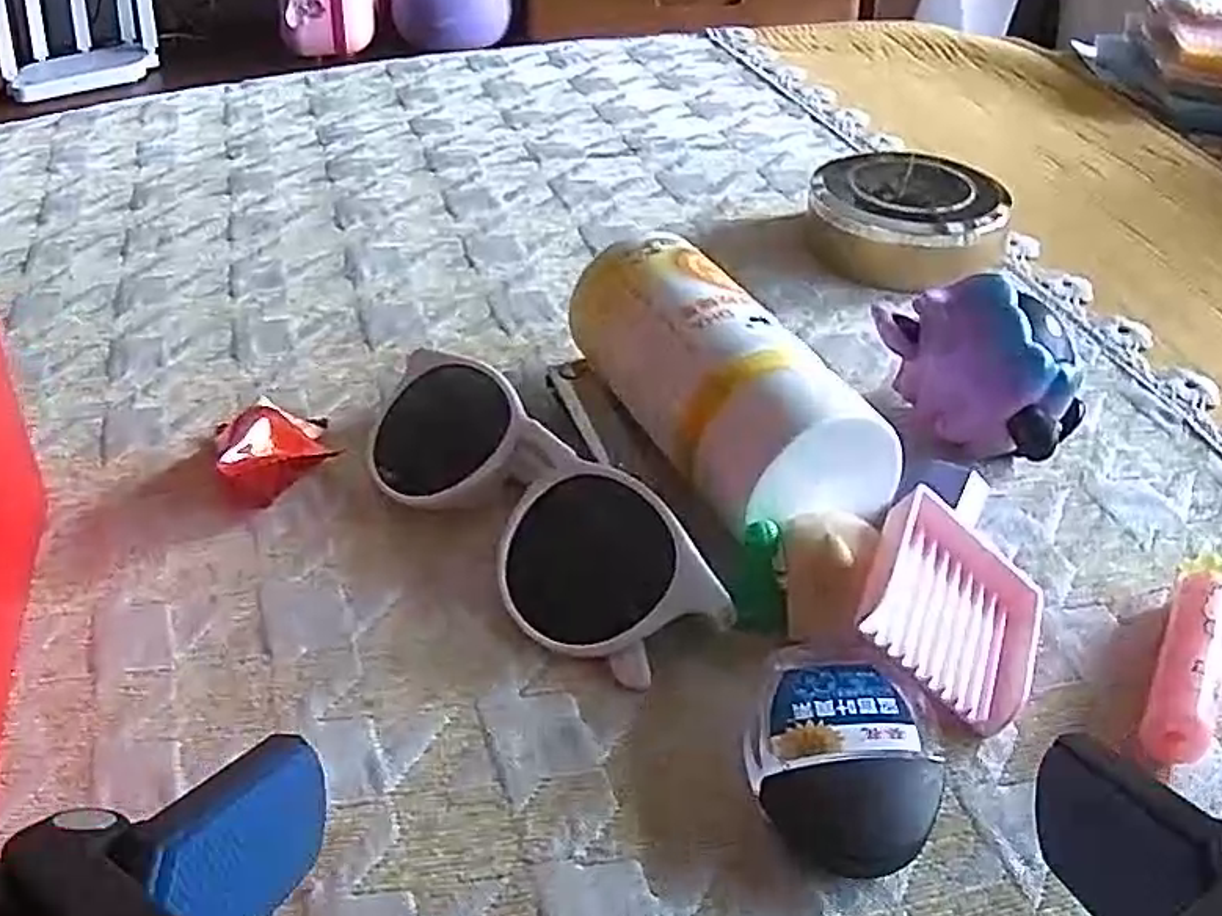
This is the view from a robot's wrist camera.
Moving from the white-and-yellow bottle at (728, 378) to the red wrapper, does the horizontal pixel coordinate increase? no
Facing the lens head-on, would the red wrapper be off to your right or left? right
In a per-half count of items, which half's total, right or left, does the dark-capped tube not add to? left
